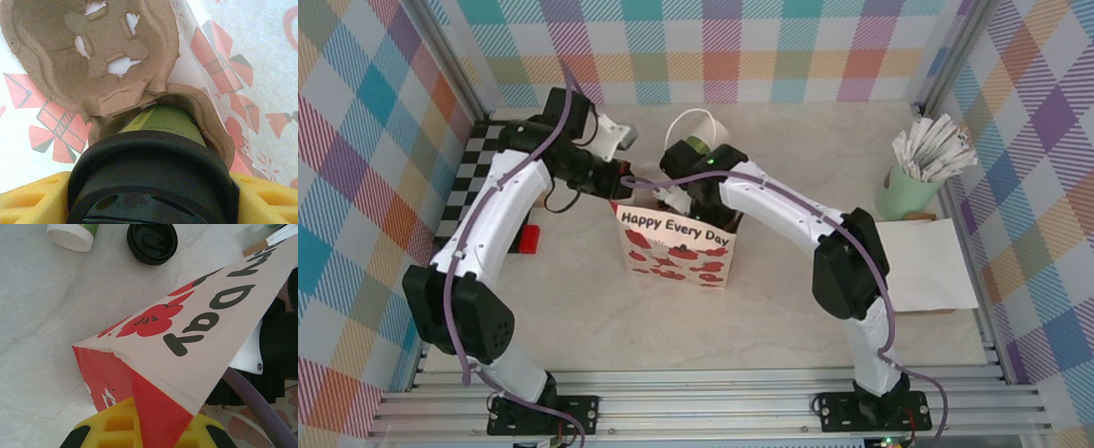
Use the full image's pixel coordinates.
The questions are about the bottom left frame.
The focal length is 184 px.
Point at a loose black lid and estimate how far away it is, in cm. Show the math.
Position in the image: (152, 243)
Endpoints: (128, 245), (177, 245)
Size in pixels = 177 - 128 = 49 px
True size: about 8.9 cm
Depth = focal length * true size / size in pixels = 184 * 8.9 / 49 = 33.4 cm
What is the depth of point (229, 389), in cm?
15.9
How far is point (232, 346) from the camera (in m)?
0.057
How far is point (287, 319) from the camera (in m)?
0.139
